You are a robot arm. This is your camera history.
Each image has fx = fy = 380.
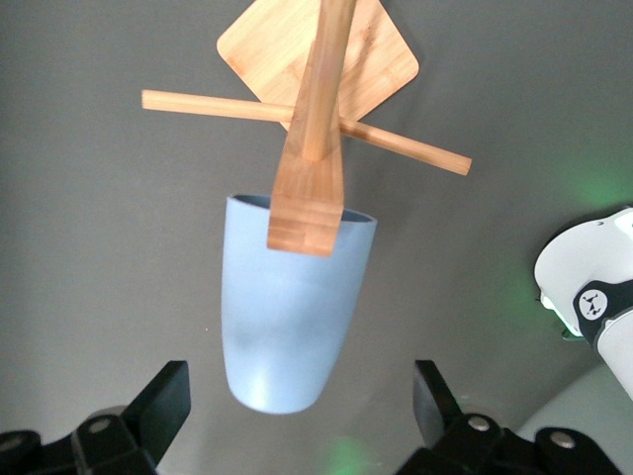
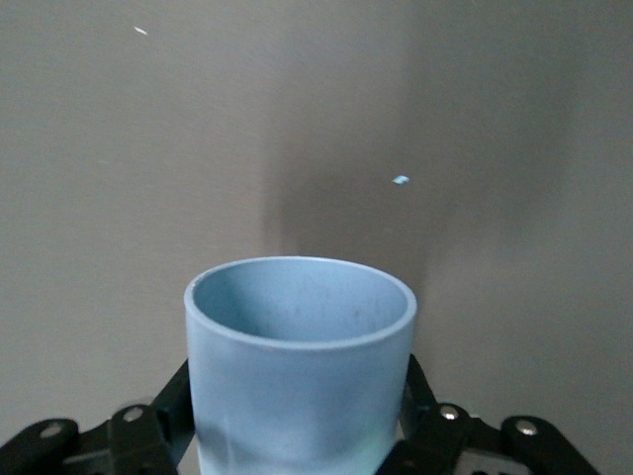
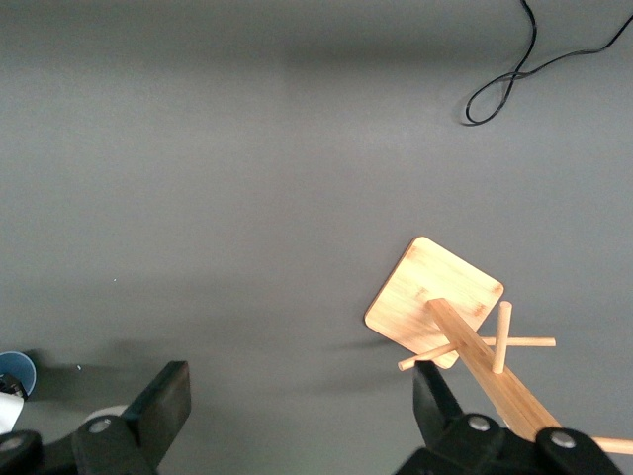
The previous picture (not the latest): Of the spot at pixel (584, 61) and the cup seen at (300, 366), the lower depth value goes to the cup seen at (300, 366).
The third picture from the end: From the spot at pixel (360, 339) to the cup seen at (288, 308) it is 52 cm.
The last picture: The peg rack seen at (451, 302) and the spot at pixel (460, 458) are 52 cm apart.
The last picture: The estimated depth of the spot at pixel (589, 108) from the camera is 54 cm.
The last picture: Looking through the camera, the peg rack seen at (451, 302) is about 58 cm away.
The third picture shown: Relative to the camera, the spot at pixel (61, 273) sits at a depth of 58 cm.
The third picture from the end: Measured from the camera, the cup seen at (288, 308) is 18 cm away.
